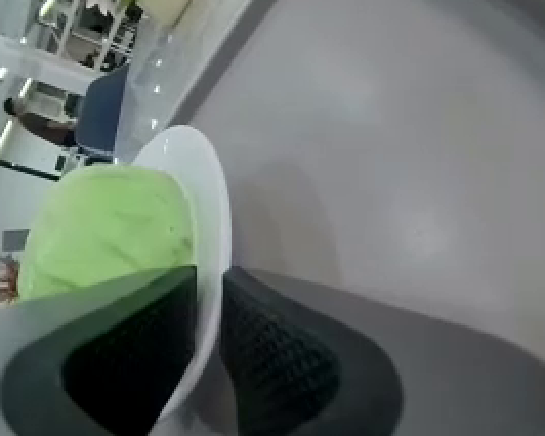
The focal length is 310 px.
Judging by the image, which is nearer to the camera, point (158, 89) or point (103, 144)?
point (158, 89)

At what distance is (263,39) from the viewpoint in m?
0.19

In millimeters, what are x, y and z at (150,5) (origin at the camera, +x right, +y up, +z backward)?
(-191, 336, -390)

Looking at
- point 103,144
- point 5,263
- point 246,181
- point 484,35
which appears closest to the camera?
point 484,35

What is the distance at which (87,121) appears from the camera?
74.6 centimetres

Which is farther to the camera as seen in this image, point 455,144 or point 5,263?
point 5,263

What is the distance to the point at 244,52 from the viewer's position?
20.6 cm

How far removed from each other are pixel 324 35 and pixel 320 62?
0.052 feet

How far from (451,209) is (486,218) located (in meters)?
0.01

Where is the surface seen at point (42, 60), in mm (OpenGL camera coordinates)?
(-2418, 1539, -2388)

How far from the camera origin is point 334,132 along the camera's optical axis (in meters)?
0.14

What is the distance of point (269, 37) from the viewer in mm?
184

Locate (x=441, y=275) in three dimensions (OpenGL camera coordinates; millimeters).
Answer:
(53, -20, -98)

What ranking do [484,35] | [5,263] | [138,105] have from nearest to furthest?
[484,35], [138,105], [5,263]

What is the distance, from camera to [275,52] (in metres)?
0.18

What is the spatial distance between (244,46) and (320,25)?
0.08 meters

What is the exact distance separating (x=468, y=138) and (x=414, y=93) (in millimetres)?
27

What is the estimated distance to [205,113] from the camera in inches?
9.47

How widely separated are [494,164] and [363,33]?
0.271ft

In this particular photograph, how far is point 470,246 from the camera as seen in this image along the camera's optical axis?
0.09m

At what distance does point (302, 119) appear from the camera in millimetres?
155

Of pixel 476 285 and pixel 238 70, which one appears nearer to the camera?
pixel 476 285

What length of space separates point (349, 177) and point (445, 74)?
0.05 metres
